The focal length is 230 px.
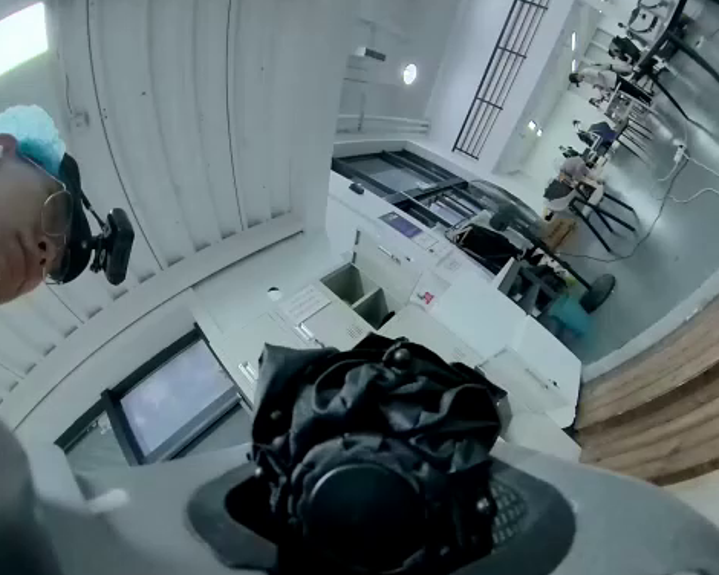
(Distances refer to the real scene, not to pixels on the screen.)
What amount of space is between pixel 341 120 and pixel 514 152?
392.5 centimetres

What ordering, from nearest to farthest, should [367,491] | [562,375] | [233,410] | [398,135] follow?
[367,491]
[562,375]
[233,410]
[398,135]

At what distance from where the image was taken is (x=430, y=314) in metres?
1.171

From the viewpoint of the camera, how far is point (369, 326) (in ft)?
3.468

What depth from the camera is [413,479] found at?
0.179 ft

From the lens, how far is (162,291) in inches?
54.63

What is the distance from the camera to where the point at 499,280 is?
1.522 metres

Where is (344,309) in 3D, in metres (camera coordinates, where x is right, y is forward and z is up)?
(-0.070, 1.098, -0.104)

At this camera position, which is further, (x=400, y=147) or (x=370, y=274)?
(x=400, y=147)

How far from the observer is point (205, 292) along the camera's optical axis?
4.954ft

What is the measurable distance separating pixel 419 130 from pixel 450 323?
6167 millimetres

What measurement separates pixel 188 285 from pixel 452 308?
1.732m

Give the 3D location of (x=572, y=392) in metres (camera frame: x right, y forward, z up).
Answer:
(1.174, 0.892, -0.541)

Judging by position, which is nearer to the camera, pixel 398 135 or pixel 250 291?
pixel 250 291

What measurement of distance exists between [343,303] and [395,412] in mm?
1056

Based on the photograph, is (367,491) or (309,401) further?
(309,401)

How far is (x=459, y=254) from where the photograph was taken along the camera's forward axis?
2.333m

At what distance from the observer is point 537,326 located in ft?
3.805

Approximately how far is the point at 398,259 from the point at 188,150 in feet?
4.529

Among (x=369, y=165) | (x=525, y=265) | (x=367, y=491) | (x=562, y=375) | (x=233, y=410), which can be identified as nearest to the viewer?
(x=367, y=491)

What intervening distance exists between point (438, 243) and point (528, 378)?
5.890ft

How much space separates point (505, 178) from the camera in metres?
4.703

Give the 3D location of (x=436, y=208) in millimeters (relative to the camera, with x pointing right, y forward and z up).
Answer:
(1247, 3661, 1321)
